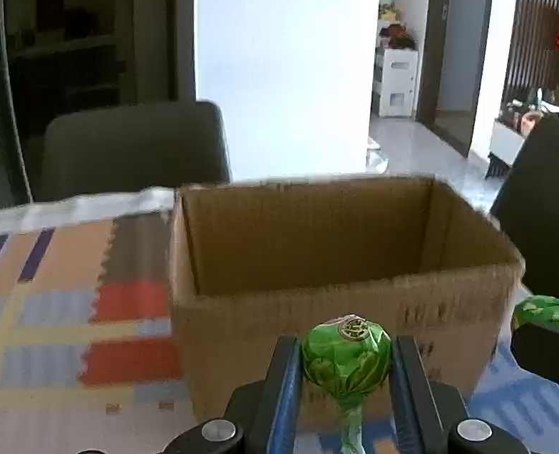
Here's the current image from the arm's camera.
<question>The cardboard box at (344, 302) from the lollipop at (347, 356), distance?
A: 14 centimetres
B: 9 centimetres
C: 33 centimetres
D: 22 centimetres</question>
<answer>A: 14 centimetres</answer>
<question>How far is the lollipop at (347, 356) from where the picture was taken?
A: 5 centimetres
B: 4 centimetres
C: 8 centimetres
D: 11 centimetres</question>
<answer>D: 11 centimetres</answer>
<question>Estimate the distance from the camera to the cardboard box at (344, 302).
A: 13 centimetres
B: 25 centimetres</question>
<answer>B: 25 centimetres</answer>
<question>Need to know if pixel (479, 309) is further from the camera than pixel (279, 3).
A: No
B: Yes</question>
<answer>A: No</answer>
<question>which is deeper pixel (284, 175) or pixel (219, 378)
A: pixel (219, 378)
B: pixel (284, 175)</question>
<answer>B: pixel (284, 175)</answer>
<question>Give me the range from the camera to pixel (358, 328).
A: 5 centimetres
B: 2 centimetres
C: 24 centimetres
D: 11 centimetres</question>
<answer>D: 11 centimetres</answer>
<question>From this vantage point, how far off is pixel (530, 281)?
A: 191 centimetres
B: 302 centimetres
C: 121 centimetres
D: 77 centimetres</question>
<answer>D: 77 centimetres</answer>
